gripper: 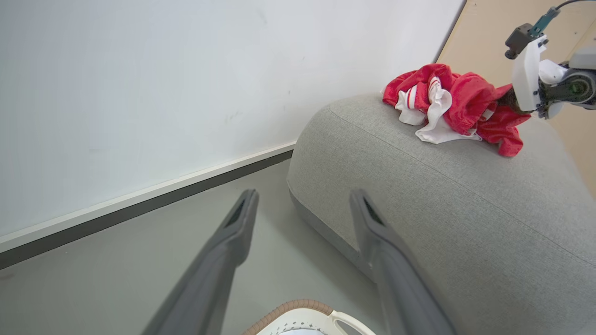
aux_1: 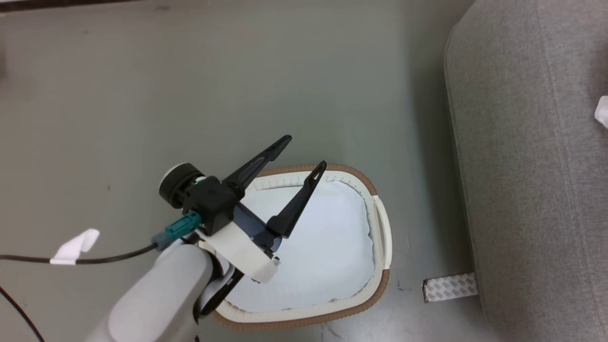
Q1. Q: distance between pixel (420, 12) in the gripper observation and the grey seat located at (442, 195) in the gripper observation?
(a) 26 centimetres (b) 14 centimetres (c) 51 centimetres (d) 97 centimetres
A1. (d) 97 centimetres

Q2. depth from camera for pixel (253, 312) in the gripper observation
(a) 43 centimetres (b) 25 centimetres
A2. (a) 43 centimetres

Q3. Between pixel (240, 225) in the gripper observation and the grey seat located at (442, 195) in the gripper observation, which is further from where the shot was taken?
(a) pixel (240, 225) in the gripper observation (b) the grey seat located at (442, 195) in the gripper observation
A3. (b) the grey seat located at (442, 195) in the gripper observation

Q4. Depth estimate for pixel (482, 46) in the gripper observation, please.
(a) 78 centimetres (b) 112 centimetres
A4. (b) 112 centimetres

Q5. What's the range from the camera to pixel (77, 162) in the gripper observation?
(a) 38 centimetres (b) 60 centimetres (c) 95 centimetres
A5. (a) 38 centimetres

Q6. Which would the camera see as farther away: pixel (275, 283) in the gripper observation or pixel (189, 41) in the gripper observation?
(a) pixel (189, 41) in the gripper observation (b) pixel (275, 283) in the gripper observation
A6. (b) pixel (275, 283) in the gripper observation

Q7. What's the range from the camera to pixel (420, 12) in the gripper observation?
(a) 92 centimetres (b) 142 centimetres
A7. (a) 92 centimetres

